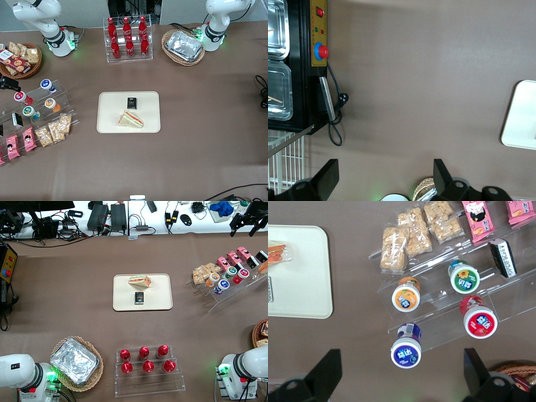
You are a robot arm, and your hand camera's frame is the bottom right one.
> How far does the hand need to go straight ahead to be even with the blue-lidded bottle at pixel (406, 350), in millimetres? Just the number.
205
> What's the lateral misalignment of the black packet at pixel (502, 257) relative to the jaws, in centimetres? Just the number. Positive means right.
+17.5
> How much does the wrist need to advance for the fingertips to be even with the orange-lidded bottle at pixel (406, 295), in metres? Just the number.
0.255
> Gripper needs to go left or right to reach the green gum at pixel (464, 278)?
right
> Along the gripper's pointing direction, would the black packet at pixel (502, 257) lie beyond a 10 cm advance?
Yes
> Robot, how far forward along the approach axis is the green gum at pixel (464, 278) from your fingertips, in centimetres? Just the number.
24.8
